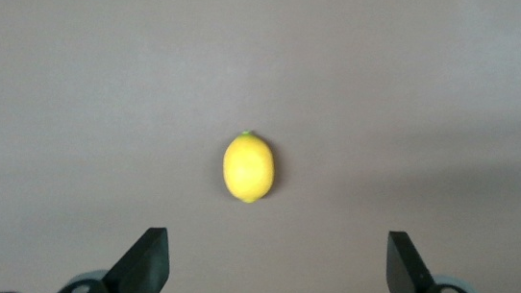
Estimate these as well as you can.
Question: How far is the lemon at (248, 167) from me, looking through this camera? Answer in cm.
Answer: About 46.8 cm.

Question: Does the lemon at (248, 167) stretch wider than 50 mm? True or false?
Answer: True.

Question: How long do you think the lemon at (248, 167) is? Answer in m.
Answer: About 0.093 m.

